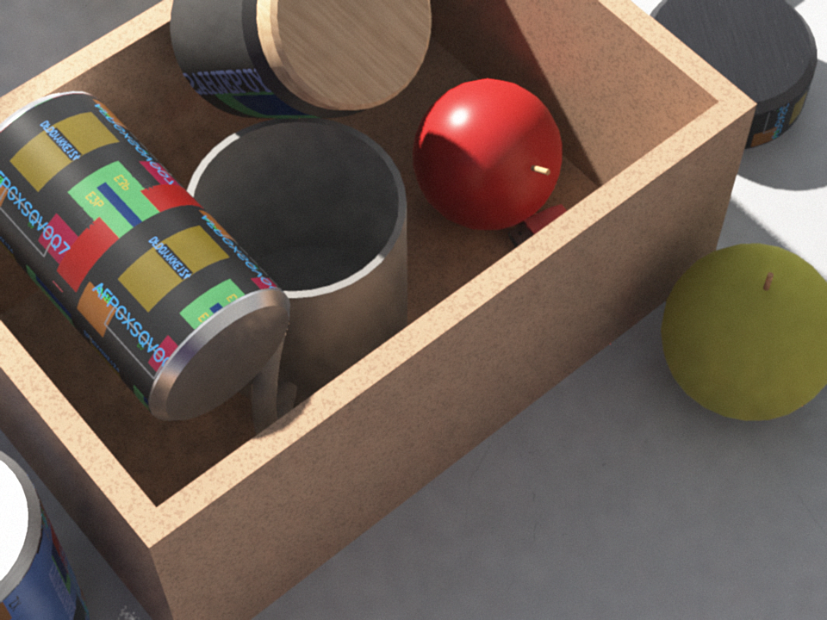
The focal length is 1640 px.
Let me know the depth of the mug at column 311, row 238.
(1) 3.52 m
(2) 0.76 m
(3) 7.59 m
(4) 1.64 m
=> (2) 0.76 m
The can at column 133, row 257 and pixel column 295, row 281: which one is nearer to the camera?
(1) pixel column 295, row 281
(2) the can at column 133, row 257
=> (2) the can at column 133, row 257
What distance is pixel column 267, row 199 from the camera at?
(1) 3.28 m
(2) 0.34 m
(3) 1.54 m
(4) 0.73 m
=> (4) 0.73 m
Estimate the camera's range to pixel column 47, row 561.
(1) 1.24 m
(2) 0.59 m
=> (2) 0.59 m
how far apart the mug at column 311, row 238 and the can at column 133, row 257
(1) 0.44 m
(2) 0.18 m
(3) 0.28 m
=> (2) 0.18 m
